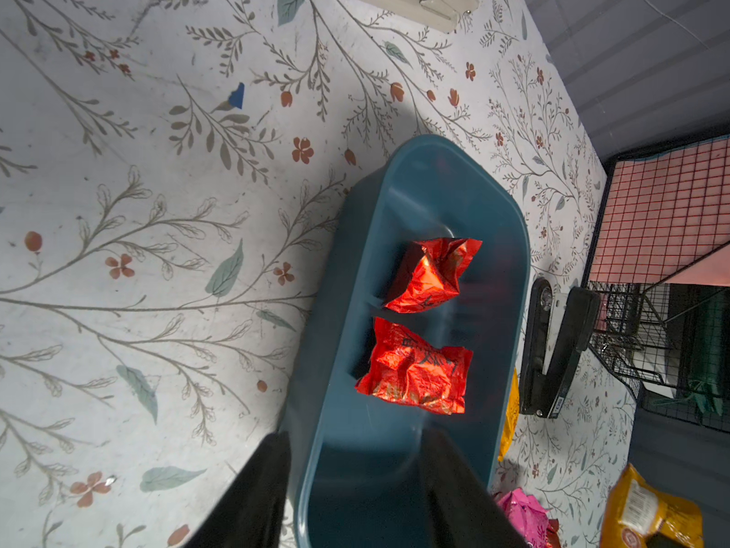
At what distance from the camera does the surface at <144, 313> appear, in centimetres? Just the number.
15.6
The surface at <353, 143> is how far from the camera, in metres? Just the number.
0.232
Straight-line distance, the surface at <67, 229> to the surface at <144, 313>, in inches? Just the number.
2.0
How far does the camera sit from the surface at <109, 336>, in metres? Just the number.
0.147
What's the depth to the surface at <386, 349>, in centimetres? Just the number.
22.5
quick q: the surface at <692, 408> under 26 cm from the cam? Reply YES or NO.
NO.
